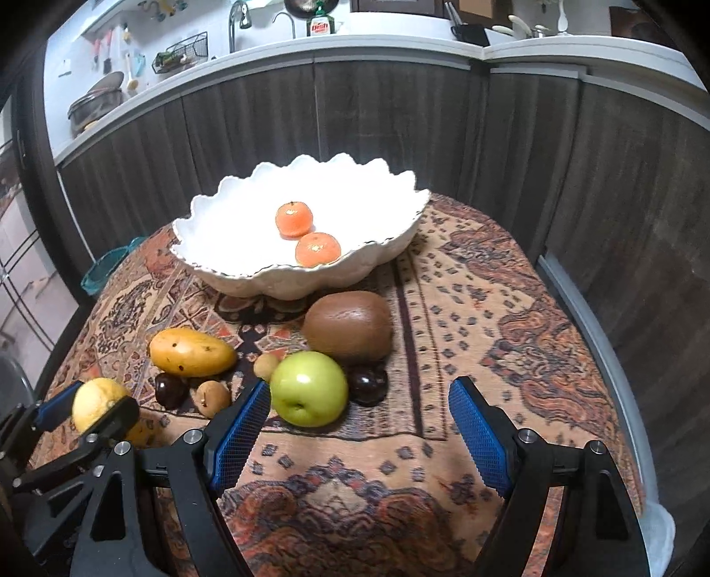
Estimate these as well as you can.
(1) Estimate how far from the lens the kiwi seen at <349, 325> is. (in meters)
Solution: 0.171 meters
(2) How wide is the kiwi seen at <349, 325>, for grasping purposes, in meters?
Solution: 0.061 meters
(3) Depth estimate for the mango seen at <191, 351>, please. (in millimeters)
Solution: 167 millimeters
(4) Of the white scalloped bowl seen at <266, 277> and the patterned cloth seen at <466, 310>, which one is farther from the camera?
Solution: the patterned cloth
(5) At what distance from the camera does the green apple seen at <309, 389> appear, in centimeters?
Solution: 14.5 centimeters
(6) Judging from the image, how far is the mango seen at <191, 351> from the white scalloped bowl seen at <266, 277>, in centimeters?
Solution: 7.7 centimeters
